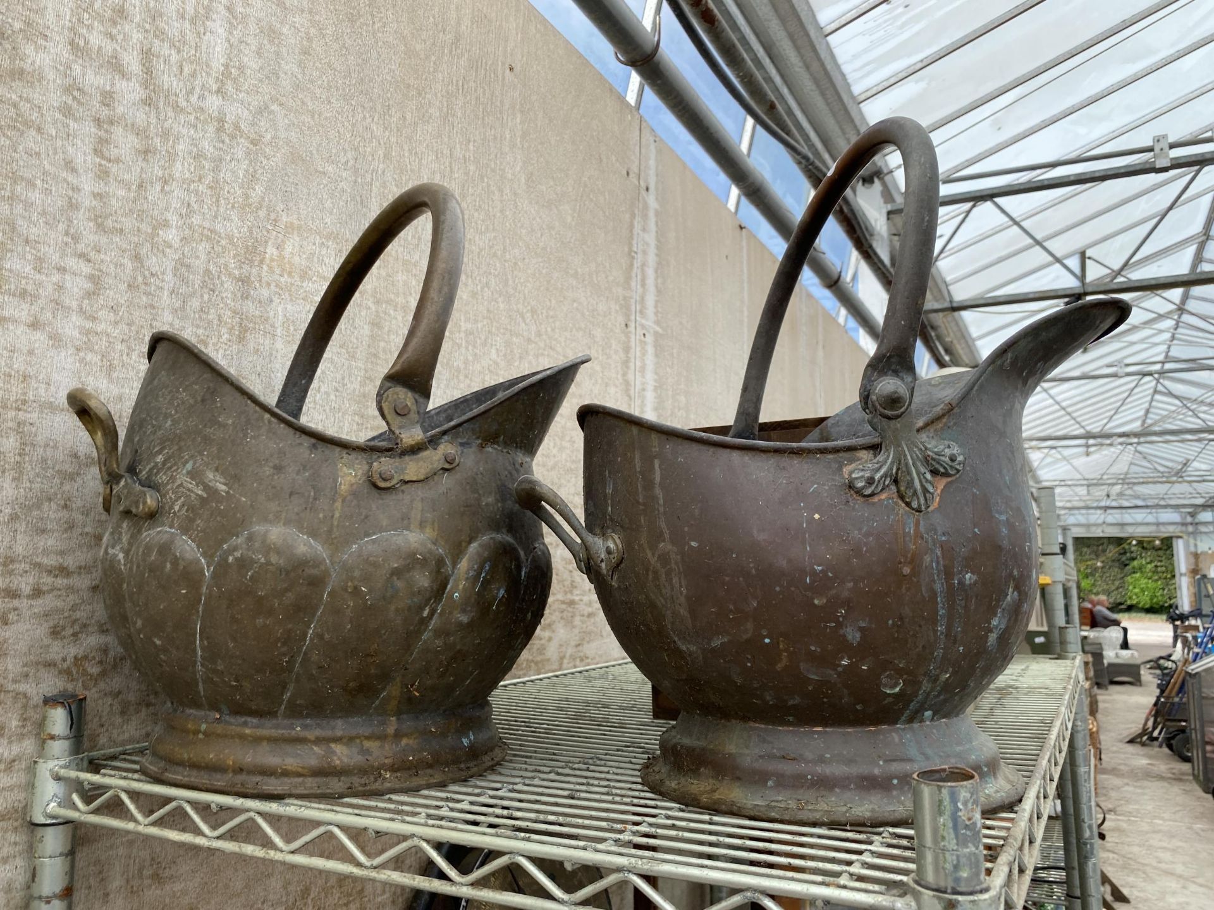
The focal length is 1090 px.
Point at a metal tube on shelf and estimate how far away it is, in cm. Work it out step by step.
Pixel: (948, 830)
Endpoints: (942, 768), (953, 893)
Apparent span = √((953 - 942)² + (893 - 768)²) = 125 px
Real span ≈ 5.0 cm
Distance = focal length × real span / apparent span = 1090 × 5.0 / 125 = 43.6 cm
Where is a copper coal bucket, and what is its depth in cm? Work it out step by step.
Pixel: (827, 555)
Endpoints: (735, 812), (934, 151)
Apparent span = √((934 - 735)² + (812 - 151)²) = 690 px
Real span ≈ 35.6 cm
Distance = focal length × real span / apparent span = 1090 × 35.6 / 690 = 56.2 cm
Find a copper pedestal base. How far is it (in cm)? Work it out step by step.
Pixel: (819, 770)
Endpoints: (641, 770), (1013, 770)
Apparent span = 1013 - 641 = 372 px
Real span ≈ 19.3 cm
Distance = focal length × real span / apparent span = 1090 × 19.3 / 372 = 56.6 cm
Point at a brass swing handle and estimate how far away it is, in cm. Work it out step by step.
Pixel: (905, 284)
Endpoints: (754, 437), (917, 124)
Apparent span = √((917 - 754)² + (437 - 124)²) = 353 px
Real span ≈ 18.7 cm
Distance = focal length × real span / apparent span = 1090 × 18.7 / 353 = 57.7 cm
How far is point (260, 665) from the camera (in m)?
0.57
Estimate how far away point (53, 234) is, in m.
0.68
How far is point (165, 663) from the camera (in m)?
0.58
